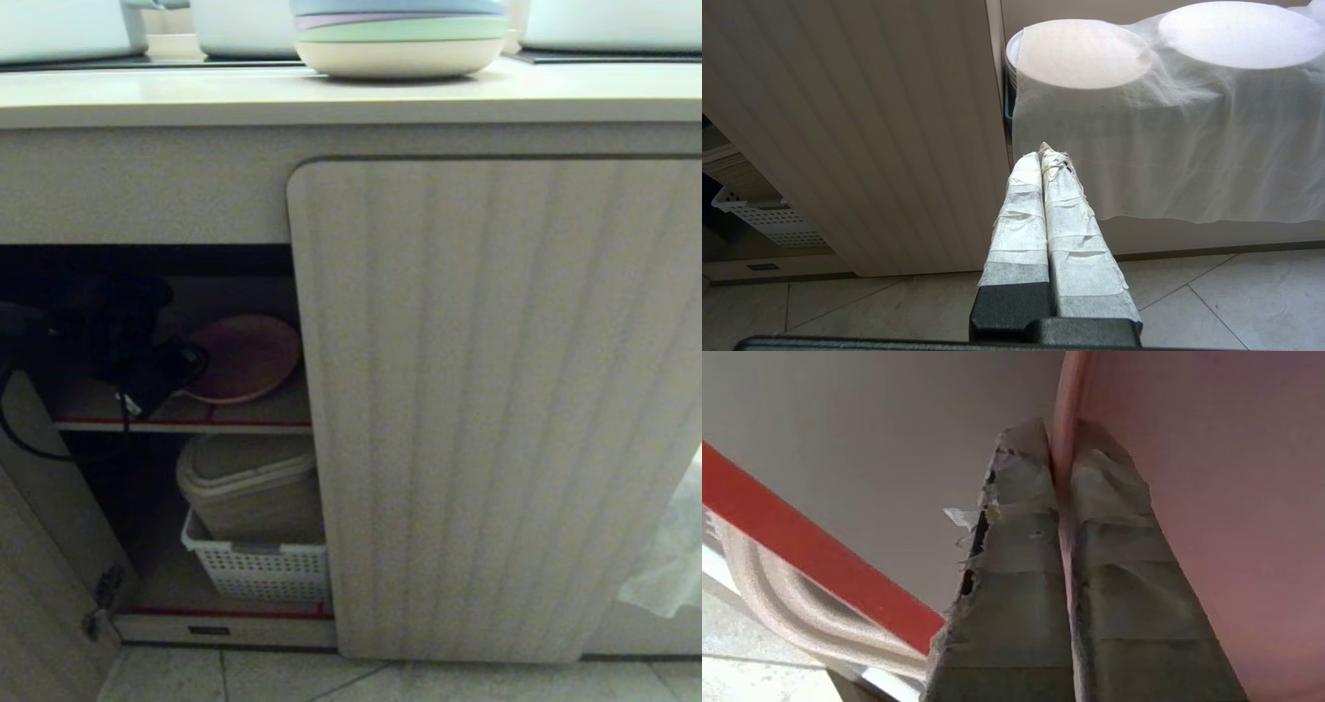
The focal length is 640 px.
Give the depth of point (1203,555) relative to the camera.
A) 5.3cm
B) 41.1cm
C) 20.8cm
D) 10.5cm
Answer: C
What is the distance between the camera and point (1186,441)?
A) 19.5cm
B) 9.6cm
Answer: A
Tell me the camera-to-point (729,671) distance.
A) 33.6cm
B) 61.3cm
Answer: B
